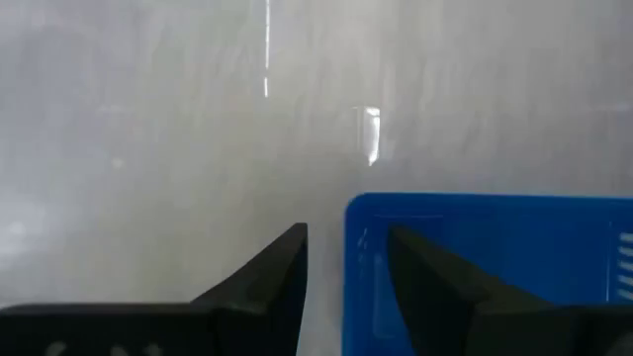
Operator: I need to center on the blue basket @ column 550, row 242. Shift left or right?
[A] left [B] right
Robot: [B] right
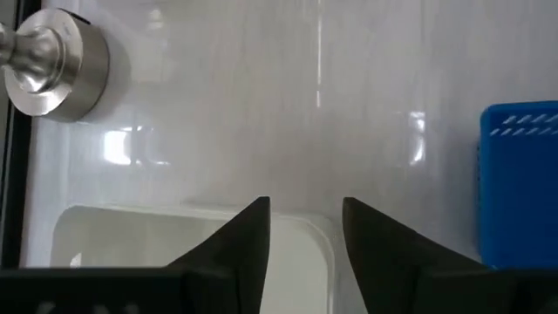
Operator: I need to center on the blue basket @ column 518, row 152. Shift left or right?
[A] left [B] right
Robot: [B] right
